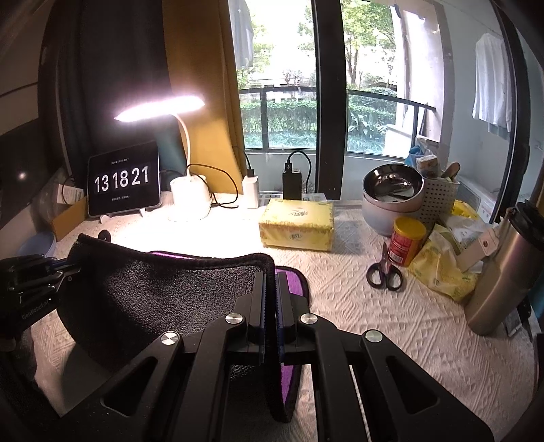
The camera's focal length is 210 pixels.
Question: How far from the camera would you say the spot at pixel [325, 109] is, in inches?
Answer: About 19.0 in.

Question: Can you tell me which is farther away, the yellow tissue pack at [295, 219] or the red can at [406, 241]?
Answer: The yellow tissue pack, by depth.

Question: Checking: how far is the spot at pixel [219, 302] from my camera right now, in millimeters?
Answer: 148 mm.

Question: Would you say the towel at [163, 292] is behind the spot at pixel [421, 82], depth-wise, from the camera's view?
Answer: no

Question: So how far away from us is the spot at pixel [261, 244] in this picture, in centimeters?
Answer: It's roughly 36.8 cm from the lens.

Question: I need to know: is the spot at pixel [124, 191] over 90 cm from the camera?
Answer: no

